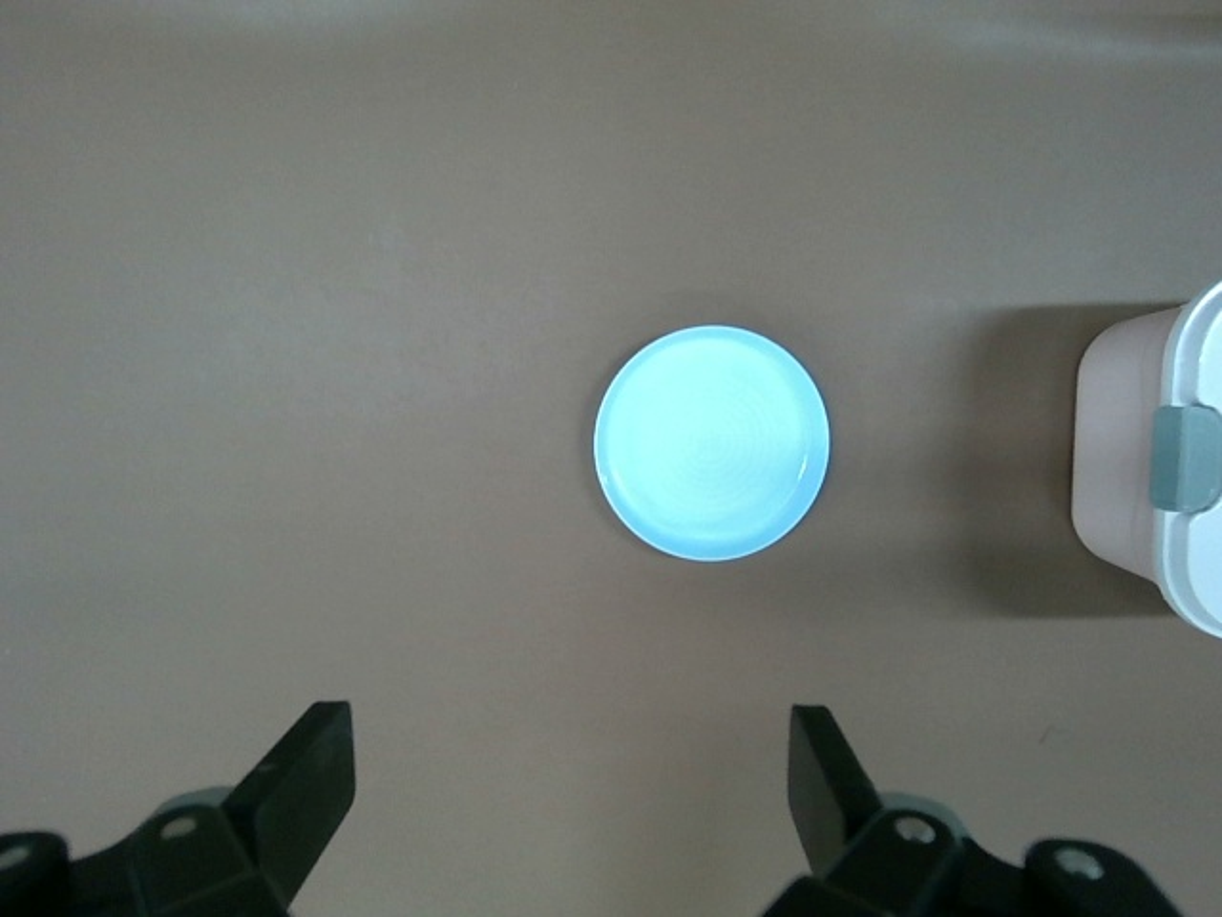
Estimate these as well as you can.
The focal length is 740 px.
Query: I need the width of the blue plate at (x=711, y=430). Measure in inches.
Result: roughly 7.4 in
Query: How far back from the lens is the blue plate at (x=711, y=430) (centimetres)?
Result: It's roughly 59.7 cm from the lens.
